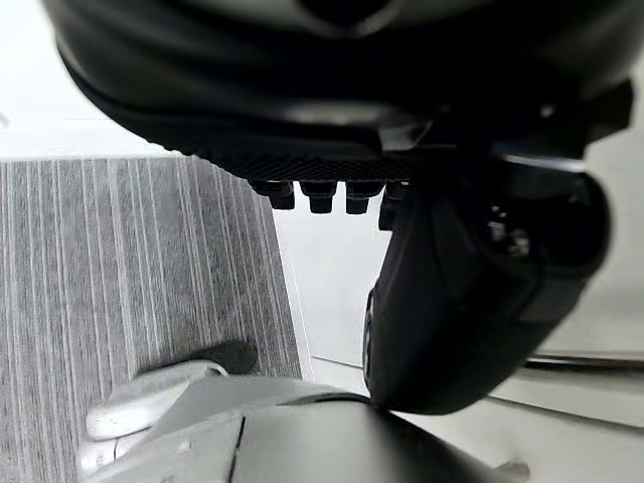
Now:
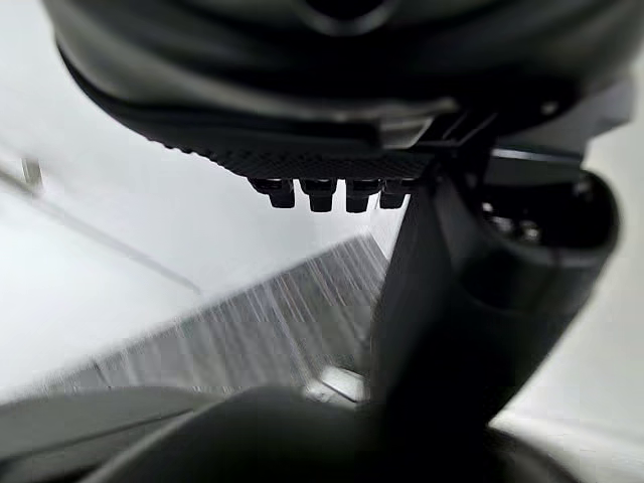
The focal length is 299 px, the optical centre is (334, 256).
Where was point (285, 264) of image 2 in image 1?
[139, 161]
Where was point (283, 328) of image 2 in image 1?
[108, 230]
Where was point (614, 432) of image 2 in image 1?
hidden
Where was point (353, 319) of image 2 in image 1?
[200, 247]
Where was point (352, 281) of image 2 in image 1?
[215, 207]
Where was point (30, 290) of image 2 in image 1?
out of view
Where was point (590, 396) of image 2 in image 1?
[361, 334]
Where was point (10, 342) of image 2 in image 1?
out of view
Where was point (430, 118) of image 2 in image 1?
on the gripper
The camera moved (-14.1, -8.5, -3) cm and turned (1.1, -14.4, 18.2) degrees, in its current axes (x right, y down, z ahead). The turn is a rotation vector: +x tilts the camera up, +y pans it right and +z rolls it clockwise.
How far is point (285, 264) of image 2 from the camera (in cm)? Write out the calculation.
Match in image 1: (139, 161)
Lens distortion: small
With the camera's turn undone = (139, 161) rotated by (-1.1, 14.4, -18.2) degrees = (217, 225)
Disparity in x = 217 − 285 = -68 px
Pixels from centre = 217 − 334 = -117 px
Depth = (focal length × move right − pixels from centre × move ahead) / disparity = (299 × (-14.1) − (-117) × (-3)) / (-68) = (-4215.9 − 351) / (-68) = -4566.9 / (-68) = 67.2 cm
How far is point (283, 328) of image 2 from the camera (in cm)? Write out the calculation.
Match in image 1: (108, 230)
Lens distortion: small
With the camera's turn undone = (108, 230) rotated by (-1.1, 14.4, -18.2) degrees = (211, 290)
Disparity in x = 211 − 283 = -72 px
Pixels from centre = 211 − 334 = -123 px
Depth = (focal length × move right − pixels from centre × move ahead) / disparity = (299 × (-14.1) − (-123) × (-3)) / (-72) = (-4215.9 − 369) / (-72) = -4584.9 / (-72) = 63.7 cm
